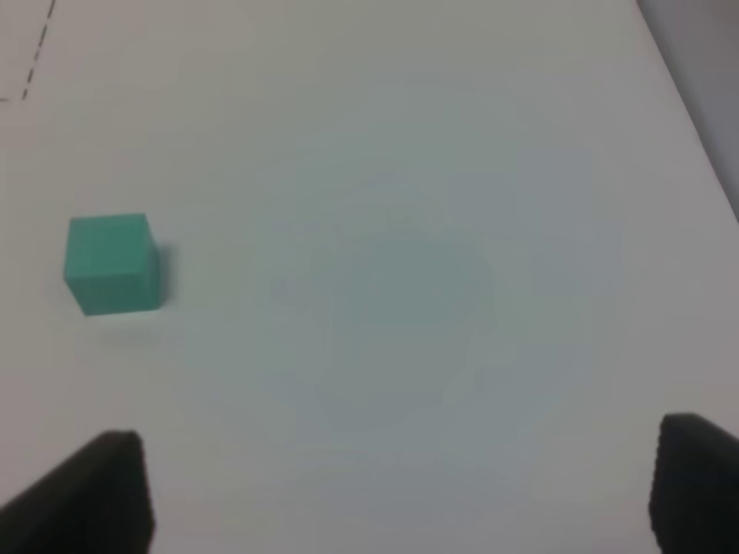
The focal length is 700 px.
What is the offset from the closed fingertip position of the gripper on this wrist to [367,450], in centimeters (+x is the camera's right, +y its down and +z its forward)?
(-0.5, 6.1, 24.8)

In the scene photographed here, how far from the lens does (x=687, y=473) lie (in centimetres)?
10.7

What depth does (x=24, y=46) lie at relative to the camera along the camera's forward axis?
534 mm

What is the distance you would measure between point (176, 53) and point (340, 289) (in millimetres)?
248

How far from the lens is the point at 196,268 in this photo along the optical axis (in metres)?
0.429

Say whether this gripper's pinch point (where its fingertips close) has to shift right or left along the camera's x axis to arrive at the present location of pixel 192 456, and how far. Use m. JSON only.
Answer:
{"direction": "left", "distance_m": 0.094}

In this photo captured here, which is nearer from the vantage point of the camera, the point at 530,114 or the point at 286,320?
the point at 286,320

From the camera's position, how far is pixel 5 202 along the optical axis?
0.448 meters

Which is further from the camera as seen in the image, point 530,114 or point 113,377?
point 530,114

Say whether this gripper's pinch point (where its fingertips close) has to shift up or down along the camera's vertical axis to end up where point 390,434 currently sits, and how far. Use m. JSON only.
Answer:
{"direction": "down", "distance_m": 0.053}

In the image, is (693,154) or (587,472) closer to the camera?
(587,472)

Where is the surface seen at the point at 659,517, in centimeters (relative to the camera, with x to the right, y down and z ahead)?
(4.8, 4.0, 11.8)

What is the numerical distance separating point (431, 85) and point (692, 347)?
10.35 inches

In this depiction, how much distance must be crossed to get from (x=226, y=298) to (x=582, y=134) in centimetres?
28.1

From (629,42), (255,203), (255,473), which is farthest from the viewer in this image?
(629,42)

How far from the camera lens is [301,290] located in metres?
0.423

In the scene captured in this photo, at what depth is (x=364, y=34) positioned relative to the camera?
0.565 m

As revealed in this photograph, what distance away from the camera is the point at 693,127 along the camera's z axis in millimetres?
514

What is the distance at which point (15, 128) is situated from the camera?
0.485 meters

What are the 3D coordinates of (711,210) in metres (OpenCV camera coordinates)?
(0.227, -0.045, 0.475)

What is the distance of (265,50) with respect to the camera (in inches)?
21.54

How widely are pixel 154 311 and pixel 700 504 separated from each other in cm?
35.3

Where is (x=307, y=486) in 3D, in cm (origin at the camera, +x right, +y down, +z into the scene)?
(-3.2, 10.5, 35.6)

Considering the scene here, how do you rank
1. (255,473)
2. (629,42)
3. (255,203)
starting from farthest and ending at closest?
(629,42), (255,203), (255,473)

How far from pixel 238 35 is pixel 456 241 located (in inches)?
10.01

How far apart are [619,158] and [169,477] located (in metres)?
0.362

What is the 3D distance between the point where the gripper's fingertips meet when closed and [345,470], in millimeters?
252
